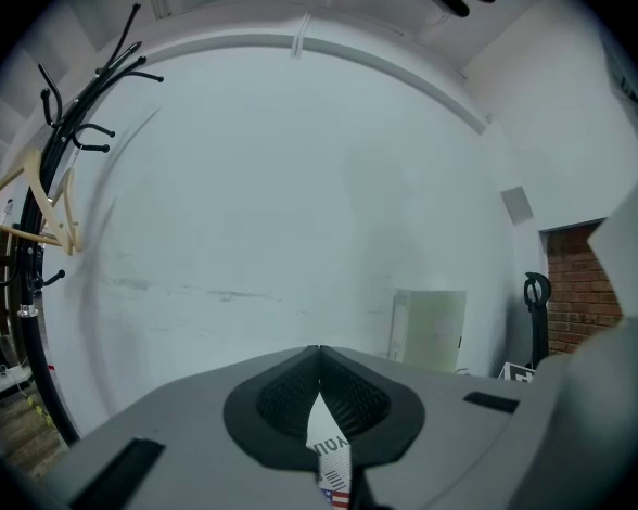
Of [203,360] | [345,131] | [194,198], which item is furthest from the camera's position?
[345,131]

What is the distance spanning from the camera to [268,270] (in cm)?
34.5

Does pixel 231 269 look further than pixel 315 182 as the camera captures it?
No

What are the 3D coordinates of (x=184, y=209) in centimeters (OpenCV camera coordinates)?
(-31.5, -11.0, 31.9)

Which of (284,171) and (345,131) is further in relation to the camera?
(345,131)

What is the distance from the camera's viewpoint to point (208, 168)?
1.119ft

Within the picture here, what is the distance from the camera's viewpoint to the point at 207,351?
29.3 cm

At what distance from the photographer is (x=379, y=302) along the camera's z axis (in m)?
0.389

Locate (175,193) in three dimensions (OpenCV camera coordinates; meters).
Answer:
(-0.353, -0.156, 0.317)

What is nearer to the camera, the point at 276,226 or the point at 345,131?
the point at 276,226

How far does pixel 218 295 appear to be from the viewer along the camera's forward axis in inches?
12.43

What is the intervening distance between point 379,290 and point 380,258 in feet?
0.262

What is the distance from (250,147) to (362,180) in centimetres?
31.2

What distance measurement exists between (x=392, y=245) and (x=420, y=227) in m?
0.129

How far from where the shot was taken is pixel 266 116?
1.280 ft

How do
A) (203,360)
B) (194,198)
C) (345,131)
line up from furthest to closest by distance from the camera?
(345,131), (194,198), (203,360)

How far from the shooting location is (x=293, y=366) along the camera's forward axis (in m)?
0.075

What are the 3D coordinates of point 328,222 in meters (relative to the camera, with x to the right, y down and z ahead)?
(0.022, -0.076, 0.386)

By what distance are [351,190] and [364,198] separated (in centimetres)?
4.0

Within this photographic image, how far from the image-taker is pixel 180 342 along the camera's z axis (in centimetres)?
28.1

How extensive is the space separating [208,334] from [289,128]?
565mm

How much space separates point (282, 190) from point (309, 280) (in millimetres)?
221

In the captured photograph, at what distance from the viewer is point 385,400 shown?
5.0 centimetres
